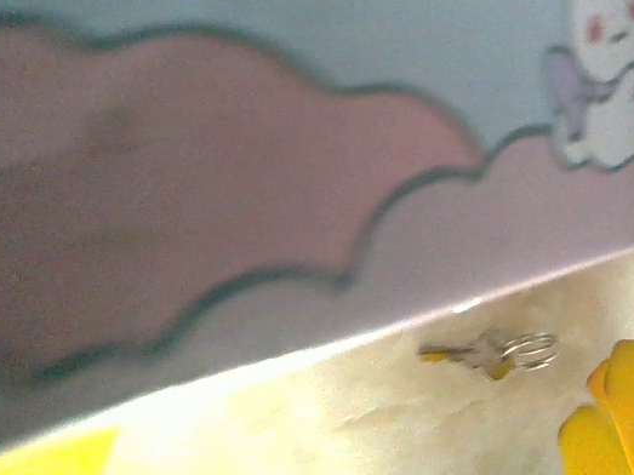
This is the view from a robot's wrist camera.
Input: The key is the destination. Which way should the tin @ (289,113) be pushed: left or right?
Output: Right
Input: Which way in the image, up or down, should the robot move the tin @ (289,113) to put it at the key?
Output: Down
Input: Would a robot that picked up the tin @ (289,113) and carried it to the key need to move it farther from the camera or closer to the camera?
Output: Farther
